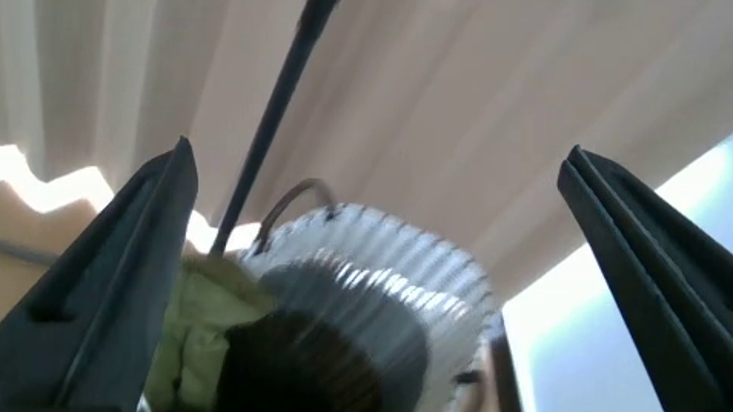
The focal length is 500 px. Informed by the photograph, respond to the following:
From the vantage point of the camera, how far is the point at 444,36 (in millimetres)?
844

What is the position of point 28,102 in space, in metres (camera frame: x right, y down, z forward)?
(-0.623, -0.191, 0.877)

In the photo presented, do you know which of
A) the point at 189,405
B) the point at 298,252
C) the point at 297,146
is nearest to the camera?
the point at 189,405

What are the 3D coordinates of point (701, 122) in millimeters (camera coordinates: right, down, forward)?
(629, -158, 950)

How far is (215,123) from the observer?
3.146 ft

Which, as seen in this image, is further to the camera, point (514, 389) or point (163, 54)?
point (514, 389)

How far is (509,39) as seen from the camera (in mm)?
860

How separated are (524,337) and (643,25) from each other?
73.9cm

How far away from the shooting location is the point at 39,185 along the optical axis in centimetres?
97.6

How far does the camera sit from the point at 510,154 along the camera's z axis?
108.1 centimetres

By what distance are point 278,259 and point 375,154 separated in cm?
37.7

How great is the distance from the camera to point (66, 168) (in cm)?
100.0

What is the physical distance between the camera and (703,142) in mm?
967

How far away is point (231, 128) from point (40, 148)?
1.225 feet

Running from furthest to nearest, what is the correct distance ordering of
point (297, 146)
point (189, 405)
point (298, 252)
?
point (297, 146)
point (298, 252)
point (189, 405)

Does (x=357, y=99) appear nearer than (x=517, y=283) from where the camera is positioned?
Yes

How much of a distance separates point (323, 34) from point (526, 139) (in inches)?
19.25

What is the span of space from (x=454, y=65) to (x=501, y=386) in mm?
776

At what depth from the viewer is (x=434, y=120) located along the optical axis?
0.993 meters

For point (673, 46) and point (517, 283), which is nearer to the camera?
point (673, 46)

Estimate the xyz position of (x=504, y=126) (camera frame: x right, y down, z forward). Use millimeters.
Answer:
(278, -161, 1016)

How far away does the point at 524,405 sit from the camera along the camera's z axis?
1.155m

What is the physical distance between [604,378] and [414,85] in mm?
685
